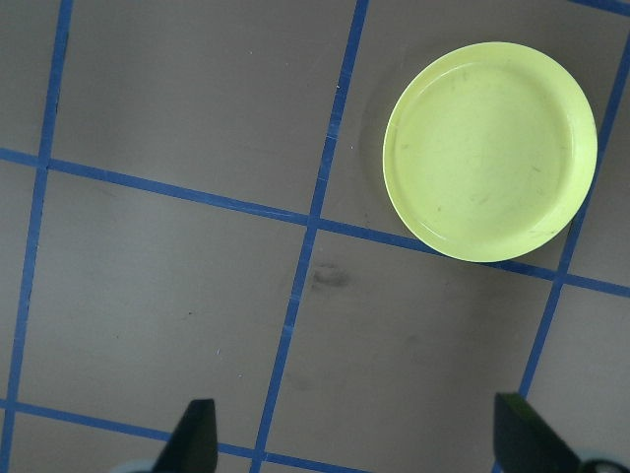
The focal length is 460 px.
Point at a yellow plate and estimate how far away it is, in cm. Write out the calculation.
Pixel: (489, 151)
Edge pixels: (436, 251), (542, 54)
Size in the image = √((542 − 436)² + (251 − 54)²) = 224 px
Actual size ≈ 18.5 cm
Depth = focal length × actual size / size in the image = 460 × 18.5 / 224 = 38.0 cm
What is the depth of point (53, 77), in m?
0.390
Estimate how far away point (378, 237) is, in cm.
41.8
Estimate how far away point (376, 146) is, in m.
0.404
